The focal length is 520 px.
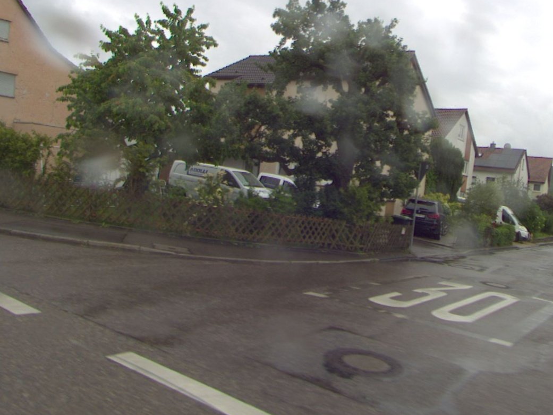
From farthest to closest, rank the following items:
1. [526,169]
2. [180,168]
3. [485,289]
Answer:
[526,169], [180,168], [485,289]

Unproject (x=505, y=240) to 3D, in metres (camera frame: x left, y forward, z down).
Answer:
(-13.74, 30.85, 1.94)

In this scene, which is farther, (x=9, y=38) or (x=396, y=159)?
(x=9, y=38)

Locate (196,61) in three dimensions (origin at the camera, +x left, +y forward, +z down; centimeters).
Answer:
(297, 1979, -528)

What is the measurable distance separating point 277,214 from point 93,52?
33.0 ft

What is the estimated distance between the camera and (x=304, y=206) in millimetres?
14517

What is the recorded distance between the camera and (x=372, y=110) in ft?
49.2

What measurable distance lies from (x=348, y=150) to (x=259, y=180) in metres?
9.32

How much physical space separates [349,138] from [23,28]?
21392 mm

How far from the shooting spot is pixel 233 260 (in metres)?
11.2

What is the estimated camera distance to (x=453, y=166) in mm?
33387

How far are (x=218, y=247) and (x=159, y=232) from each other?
1.50m

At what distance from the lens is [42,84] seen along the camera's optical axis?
93.8 ft

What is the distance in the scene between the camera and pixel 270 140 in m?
15.2

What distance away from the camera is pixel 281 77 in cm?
1704

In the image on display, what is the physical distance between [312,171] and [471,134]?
118 feet

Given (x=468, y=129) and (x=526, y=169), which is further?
(x=526, y=169)

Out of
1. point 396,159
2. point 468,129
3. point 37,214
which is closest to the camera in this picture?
point 37,214

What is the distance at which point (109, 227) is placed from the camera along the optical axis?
12216 mm

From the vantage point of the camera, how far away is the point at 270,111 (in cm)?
1350

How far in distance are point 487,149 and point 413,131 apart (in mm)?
52639

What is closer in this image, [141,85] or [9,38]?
[141,85]

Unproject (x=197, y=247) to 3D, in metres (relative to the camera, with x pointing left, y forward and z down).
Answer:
(1.73, 11.83, 0.87)
